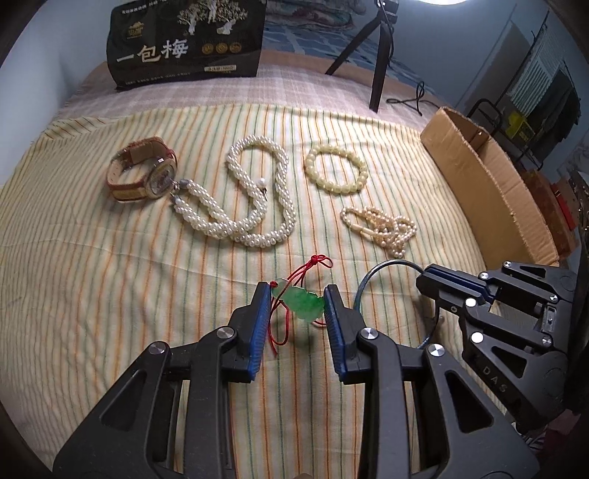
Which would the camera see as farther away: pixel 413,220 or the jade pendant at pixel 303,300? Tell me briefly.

Pixel 413,220 is farther.

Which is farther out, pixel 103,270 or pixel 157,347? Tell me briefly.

Pixel 103,270 is further away.

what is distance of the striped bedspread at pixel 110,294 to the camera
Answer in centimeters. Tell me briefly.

Maybe 10.5 cm.

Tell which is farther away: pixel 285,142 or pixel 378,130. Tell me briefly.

It's pixel 378,130.

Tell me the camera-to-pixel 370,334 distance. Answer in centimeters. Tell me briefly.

7.5 cm.

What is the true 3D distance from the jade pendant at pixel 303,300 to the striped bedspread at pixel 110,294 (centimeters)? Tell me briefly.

Best guess: 12.3 cm.

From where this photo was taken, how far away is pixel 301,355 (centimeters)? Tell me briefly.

Roughly 11.9 cm.

